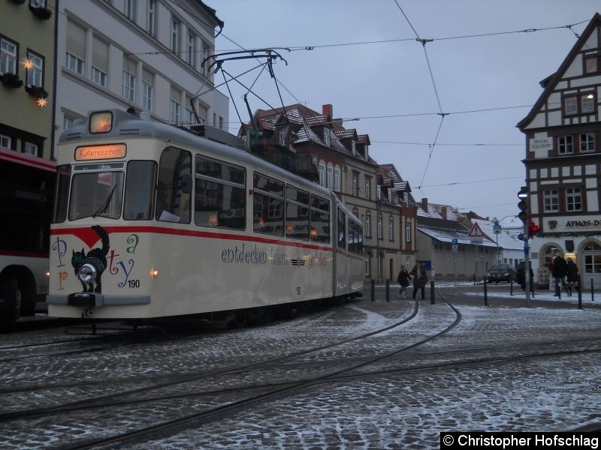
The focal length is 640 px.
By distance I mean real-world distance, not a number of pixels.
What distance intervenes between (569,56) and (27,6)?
30.0 metres

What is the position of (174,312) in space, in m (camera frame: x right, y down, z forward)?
(-1.91, 1.33, 9.76)

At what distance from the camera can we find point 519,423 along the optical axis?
4.92 metres

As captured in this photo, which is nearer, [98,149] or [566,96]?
[98,149]

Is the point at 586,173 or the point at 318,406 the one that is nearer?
the point at 318,406

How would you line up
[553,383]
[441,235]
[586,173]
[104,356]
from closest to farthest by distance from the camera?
[553,383] → [104,356] → [586,173] → [441,235]

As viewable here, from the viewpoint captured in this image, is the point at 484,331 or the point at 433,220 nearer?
the point at 484,331

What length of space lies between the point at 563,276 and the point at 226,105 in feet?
62.8

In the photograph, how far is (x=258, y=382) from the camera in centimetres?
676

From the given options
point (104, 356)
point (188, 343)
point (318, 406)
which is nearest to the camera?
point (318, 406)

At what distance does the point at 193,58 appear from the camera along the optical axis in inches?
1214

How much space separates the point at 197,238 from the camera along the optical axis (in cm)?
1030

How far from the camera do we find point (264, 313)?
13.6m

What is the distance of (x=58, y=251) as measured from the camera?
9734 millimetres

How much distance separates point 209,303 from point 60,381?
405cm

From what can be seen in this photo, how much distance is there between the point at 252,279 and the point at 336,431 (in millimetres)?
7359

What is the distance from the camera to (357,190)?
186 ft

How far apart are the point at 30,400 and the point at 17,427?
1010mm

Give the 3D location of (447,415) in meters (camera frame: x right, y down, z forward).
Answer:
(1.20, 1.55, 5.23)

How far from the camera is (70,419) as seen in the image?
5.09m

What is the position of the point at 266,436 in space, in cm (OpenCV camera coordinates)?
(-25, 152, 461)

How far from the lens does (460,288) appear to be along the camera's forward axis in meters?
40.5

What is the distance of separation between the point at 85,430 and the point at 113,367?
2910 mm
